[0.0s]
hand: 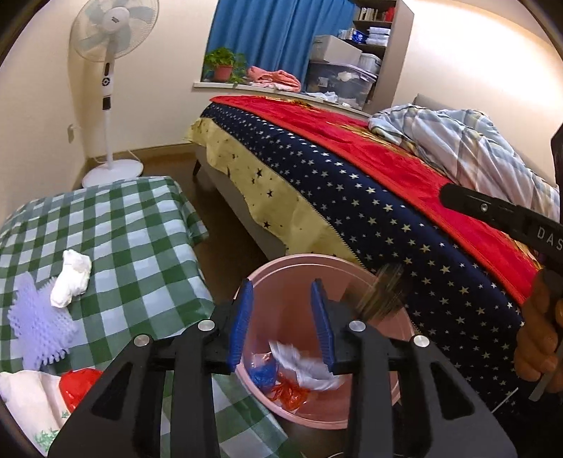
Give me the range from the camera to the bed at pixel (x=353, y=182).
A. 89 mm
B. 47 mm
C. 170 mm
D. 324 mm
D.
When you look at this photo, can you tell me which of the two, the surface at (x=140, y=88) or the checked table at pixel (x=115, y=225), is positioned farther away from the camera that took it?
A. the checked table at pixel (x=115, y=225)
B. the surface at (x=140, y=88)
B.
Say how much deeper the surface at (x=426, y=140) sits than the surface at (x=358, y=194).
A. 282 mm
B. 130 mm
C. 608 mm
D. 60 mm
A.
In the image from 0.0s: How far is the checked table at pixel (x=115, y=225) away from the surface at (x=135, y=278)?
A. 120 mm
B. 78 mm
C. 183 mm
A.
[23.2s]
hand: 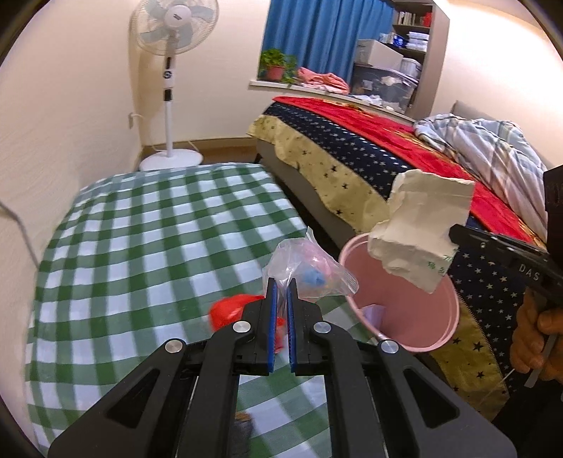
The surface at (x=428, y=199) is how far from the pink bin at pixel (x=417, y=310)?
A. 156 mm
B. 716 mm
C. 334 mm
C.
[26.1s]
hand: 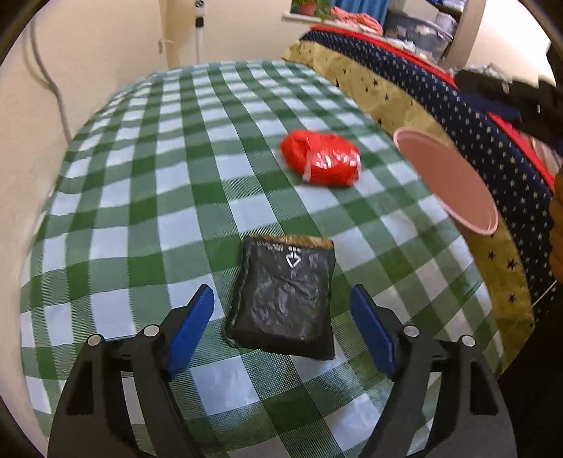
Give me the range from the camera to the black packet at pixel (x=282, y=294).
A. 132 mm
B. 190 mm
A.
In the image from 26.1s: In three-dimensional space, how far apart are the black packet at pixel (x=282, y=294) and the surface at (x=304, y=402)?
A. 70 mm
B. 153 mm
A.
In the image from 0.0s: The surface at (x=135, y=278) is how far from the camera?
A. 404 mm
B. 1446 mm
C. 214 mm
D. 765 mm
C.
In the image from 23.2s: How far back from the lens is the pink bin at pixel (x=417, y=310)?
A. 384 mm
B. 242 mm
A.
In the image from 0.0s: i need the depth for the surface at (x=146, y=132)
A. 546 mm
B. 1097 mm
B.
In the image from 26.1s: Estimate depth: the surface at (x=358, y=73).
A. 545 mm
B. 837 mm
A.
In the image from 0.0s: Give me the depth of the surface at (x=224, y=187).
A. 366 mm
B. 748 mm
B.
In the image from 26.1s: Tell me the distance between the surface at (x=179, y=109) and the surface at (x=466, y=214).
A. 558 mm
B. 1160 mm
A.
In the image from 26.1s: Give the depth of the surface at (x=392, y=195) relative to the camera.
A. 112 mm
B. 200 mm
B.
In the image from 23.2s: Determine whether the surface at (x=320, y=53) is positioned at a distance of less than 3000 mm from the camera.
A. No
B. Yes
B.
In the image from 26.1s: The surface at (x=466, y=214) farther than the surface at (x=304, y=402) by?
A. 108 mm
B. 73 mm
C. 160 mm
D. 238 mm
D.
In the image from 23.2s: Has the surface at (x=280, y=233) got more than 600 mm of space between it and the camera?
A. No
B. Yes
A.
